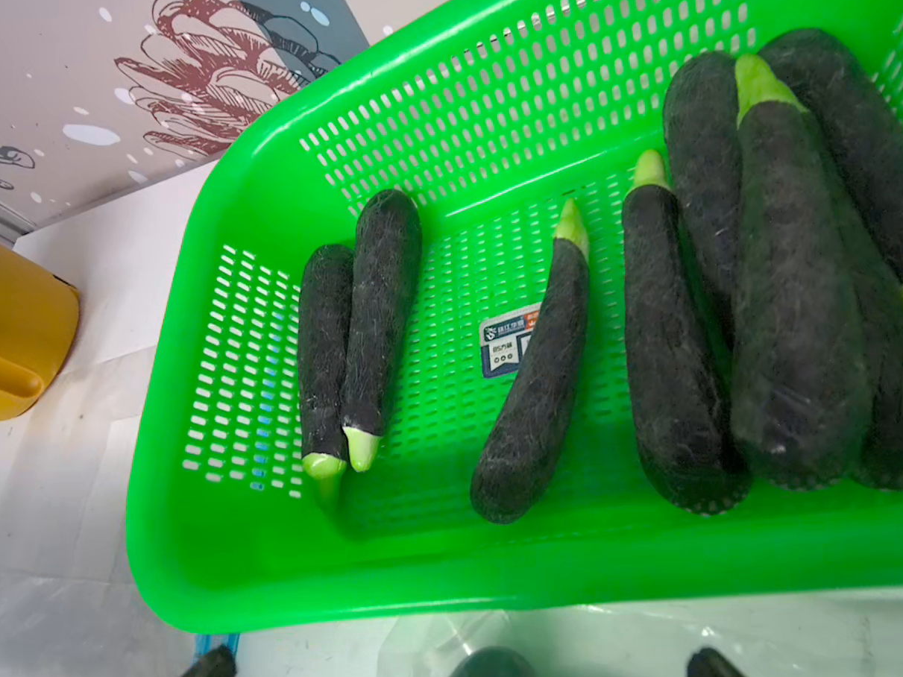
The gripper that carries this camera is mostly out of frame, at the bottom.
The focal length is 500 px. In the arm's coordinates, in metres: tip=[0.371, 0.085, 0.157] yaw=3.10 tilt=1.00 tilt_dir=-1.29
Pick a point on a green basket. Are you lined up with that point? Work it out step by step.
Green basket: pixel (496, 112)
Spot straight below the gripper: (612, 667)
Gap right in the picture ≈ -0.019 m
Gap up in the picture ≈ 0.255 m
Picture right, in the arm's axes = (cos(yaw), sin(yaw)) = (cos(3.10), sin(3.10)) = (-0.999, 0.042)
Picture up, in the arm's axes = (-sin(yaw), cos(yaw)) = (-0.042, -0.999)
Move = gap right × picture right + gap up × picture up = -0.019 × (-0.999, 0.042) + 0.255 × (-0.042, -0.999) = (0.008, -0.256) m
Target = tip + move = (0.371, 0.085) + (0.008, -0.256) = (0.379, -0.171) m
Length of the move = √(0.008² + (-0.256)²) = 0.256 m
Lined up (within 0.02 m)? 0.256 ≥ 0.02, so no
